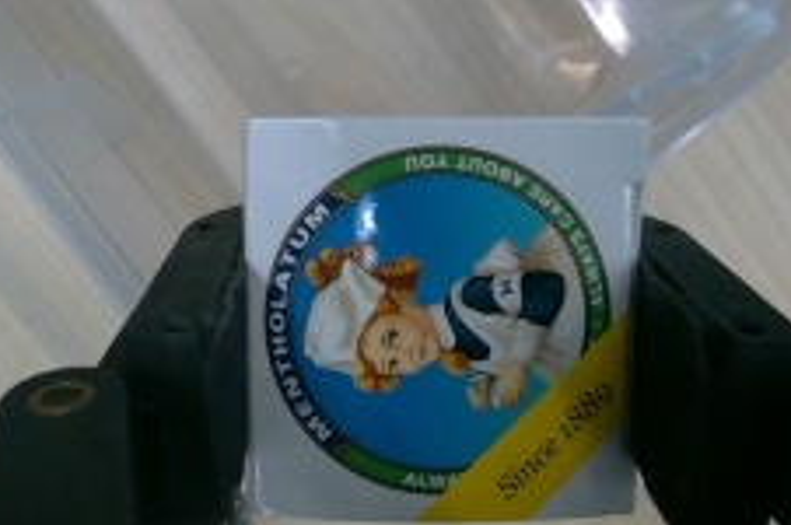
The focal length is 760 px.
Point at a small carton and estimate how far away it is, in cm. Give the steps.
Location: (442, 229)
Edges: (446, 120), (446, 519)
Size in the image = 519 - 120 = 399 px
True size ≈ 4.6 cm
Depth = focal length * true size / size in the image = 760 * 4.6 / 399 = 8.8 cm
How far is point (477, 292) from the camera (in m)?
0.086
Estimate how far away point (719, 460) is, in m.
0.074
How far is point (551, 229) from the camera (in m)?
0.086
